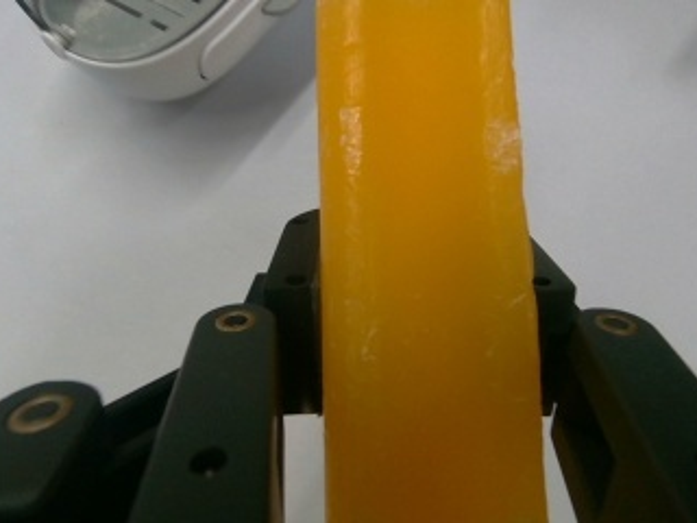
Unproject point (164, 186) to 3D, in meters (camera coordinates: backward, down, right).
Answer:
(-0.205, -0.032, -0.078)

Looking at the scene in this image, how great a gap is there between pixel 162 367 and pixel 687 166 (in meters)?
0.246

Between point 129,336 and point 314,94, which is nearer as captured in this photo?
point 129,336

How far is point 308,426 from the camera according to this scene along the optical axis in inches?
7.24

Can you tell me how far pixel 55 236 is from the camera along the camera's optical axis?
199 mm

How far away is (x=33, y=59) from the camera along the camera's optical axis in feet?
0.713

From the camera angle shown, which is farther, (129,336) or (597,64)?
(597,64)

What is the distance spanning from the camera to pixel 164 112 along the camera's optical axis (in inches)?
8.36

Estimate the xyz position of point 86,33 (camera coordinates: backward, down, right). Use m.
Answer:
(-0.172, -0.081, -0.094)

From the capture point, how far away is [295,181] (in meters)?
0.206

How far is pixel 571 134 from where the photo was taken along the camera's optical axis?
0.212 metres

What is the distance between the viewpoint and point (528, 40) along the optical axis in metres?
0.222

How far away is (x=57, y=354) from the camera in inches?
7.43

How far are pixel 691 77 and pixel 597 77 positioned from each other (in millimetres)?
48

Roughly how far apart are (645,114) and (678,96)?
20 mm

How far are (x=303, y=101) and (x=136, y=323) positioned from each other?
119mm

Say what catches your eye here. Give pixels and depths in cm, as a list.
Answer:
- slotted insert [140,51]: 16.3 cm
